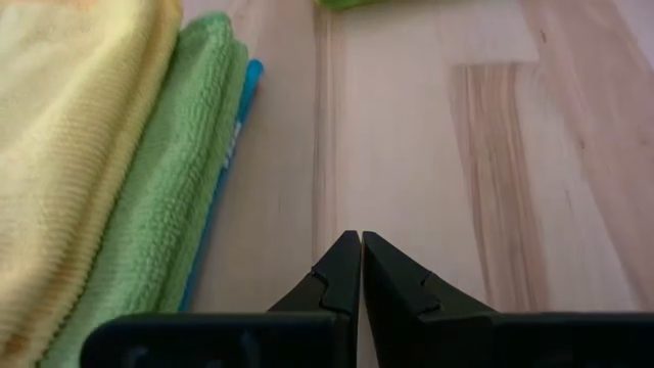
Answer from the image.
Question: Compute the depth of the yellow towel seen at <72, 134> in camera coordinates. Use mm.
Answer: 79 mm

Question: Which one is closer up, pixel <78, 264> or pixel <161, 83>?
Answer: Pixel <78, 264>

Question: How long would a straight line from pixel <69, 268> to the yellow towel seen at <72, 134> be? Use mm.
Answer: 32 mm

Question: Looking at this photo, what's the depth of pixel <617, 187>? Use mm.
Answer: 117 mm

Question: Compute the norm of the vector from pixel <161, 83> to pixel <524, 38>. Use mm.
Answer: 151 mm

